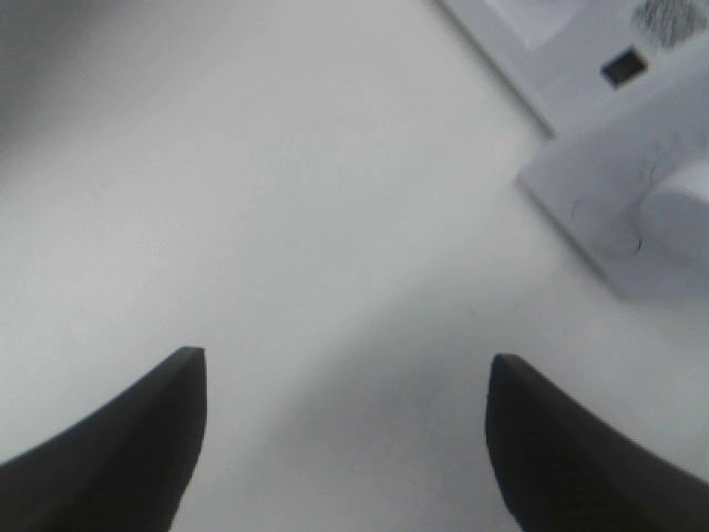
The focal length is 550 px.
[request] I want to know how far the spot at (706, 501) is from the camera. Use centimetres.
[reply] around 7.0 centimetres
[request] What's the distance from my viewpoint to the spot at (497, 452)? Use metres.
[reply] around 0.118 metres
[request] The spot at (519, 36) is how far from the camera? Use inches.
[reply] around 11.1 inches
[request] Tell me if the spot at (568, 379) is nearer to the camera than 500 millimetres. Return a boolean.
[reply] true
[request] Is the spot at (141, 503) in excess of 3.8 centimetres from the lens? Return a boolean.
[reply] true
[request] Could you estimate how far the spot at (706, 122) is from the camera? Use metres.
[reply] around 0.181 metres
